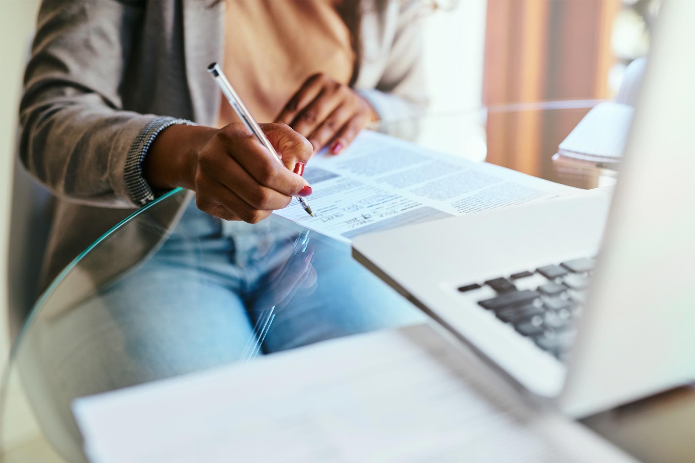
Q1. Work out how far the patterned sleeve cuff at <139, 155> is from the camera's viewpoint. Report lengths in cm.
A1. 73.5

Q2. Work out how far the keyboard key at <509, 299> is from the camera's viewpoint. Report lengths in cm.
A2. 45.1

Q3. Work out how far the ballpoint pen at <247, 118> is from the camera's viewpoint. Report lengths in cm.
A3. 63.3

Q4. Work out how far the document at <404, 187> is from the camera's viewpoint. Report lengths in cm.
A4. 71.7

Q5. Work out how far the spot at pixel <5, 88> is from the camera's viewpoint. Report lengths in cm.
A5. 99.5

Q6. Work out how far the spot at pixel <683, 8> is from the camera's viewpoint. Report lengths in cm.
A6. 33.2

